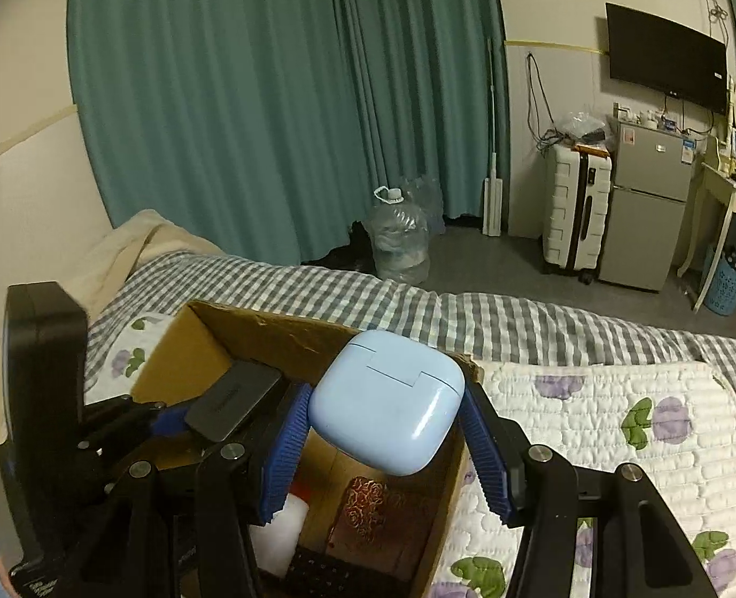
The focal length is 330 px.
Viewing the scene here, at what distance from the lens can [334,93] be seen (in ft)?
5.30

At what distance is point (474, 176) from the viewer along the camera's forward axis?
6.019 feet

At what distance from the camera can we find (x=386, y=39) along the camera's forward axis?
59.93 inches

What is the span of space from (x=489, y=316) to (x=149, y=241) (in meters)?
0.71

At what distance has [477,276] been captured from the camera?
1606mm

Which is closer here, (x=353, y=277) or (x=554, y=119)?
(x=353, y=277)

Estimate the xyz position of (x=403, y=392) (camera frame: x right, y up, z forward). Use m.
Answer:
(0.011, -0.030, 0.103)

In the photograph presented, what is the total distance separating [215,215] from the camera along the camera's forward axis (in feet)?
3.92

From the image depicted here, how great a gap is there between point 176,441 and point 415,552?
19.5 cm

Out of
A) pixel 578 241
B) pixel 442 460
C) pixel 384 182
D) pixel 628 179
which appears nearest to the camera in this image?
pixel 442 460

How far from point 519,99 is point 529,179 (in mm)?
470

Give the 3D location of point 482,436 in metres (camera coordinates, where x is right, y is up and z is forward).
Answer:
(0.032, -0.038, 0.082)

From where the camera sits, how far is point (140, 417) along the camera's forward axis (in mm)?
150

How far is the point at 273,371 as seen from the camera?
0.653 ft

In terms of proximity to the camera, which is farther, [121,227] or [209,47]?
[209,47]

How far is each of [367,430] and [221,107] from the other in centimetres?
136.9

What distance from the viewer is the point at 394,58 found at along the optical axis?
5.183 ft

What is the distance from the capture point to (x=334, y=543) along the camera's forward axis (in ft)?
0.63

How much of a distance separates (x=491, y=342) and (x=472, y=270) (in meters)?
1.44

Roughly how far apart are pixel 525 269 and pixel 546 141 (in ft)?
2.32

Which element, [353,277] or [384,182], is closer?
[353,277]

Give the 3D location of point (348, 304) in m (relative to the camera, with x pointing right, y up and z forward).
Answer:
(-0.022, -0.006, 0.375)

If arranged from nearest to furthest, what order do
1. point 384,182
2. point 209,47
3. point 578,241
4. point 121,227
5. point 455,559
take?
point 455,559, point 121,227, point 209,47, point 578,241, point 384,182
